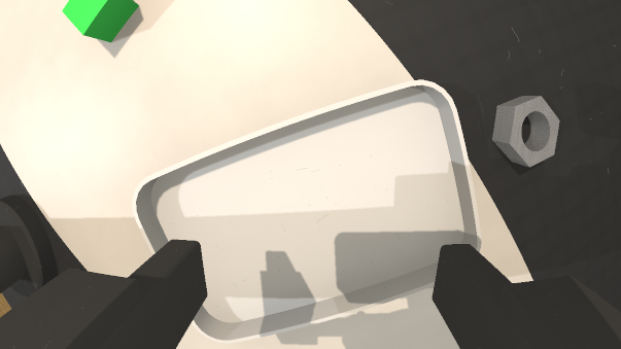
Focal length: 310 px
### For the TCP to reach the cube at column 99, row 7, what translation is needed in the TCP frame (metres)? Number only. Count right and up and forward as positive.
(-0.122, +0.120, +0.049)

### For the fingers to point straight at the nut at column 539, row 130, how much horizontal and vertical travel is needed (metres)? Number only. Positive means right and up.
(+0.140, +0.050)

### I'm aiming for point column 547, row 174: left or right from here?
right

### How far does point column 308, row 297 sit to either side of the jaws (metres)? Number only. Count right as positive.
-0.008

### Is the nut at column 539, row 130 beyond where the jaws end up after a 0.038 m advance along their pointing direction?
yes

